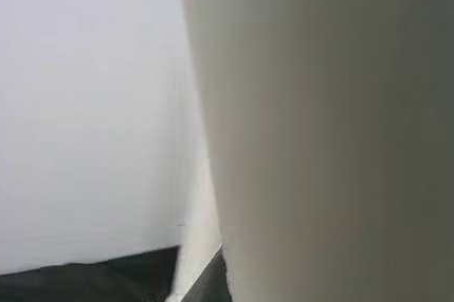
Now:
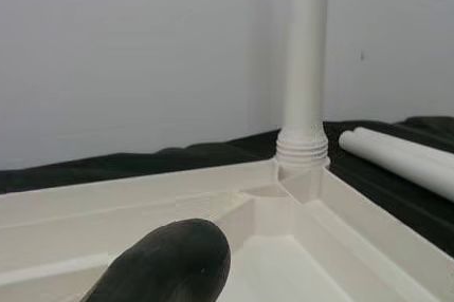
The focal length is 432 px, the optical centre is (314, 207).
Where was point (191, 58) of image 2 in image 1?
[60, 176]
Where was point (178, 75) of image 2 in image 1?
[41, 194]
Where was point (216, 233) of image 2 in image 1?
on the gripper
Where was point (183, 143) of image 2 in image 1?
[40, 267]
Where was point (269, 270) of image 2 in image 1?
out of view
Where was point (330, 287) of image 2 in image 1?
out of view
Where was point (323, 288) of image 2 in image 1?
out of view
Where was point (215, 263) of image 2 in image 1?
on the gripper
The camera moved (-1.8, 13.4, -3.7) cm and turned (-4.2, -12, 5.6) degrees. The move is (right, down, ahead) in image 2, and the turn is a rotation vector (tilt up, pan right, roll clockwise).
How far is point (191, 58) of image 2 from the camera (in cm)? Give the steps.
Match in image 1: (60, 176)
Lens distortion: small
With the camera's turn undone = (60, 176) rotated by (4.2, 12, -5.6) degrees = (166, 167)
Disparity in y = 167 - 58 = 109 px
Pixels from centre = 167 - 207 = -40 px
Depth = (focal length * move down - pixels from centre * move ahead) / disparity = (432 * 13.4 - (-40) * (-3.7)) / 109 = (5788.8 - 148) / 109 = 5640.8 / 109 = 51.8 cm
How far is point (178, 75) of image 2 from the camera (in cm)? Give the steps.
Match in image 1: (41, 194)
Lens distortion: small
With the camera's turn undone = (41, 194) rotated by (4.2, 12, -5.6) degrees = (152, 185)
Disparity in y = 185 - 75 = 110 px
Pixels from centre = 185 - 207 = -22 px
Depth = (focal length * move down - pixels from centre * move ahead) / disparity = (432 * 13.4 - (-22) * (-3.7)) / 110 = (5788.8 - 81.4) / 110 = 5707.4 / 110 = 51.9 cm
